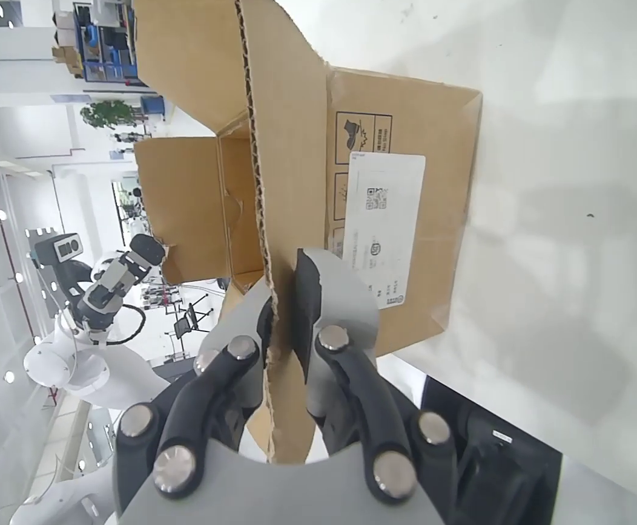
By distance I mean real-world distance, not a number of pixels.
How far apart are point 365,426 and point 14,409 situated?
7.595 metres

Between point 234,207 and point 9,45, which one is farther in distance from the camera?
point 9,45

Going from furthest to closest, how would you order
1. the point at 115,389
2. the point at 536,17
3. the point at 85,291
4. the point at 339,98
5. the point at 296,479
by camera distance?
the point at 115,389 → the point at 85,291 → the point at 536,17 → the point at 339,98 → the point at 296,479

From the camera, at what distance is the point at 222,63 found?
216mm

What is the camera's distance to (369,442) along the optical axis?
62 millimetres

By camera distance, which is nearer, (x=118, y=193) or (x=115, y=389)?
(x=115, y=389)

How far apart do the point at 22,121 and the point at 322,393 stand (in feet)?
26.354

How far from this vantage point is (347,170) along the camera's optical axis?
0.197m

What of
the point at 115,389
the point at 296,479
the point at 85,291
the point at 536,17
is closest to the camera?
the point at 296,479

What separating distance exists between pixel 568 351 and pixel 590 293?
0.050 meters

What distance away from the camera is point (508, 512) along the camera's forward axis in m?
0.602

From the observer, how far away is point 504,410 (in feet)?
0.928

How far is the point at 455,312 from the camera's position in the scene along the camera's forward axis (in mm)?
316

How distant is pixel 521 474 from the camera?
0.611 metres

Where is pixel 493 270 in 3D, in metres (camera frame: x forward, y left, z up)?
(0.274, -0.159, -0.008)

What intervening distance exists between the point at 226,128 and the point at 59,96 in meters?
6.087

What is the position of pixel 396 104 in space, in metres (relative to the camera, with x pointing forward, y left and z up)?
(0.204, -0.052, 0.107)

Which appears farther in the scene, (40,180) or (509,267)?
(40,180)

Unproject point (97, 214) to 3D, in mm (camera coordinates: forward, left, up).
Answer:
(5934, 4839, 1049)

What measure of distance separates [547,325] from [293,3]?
57.1 centimetres

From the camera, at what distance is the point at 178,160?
421 mm

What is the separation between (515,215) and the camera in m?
0.250

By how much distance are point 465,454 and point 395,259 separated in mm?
740
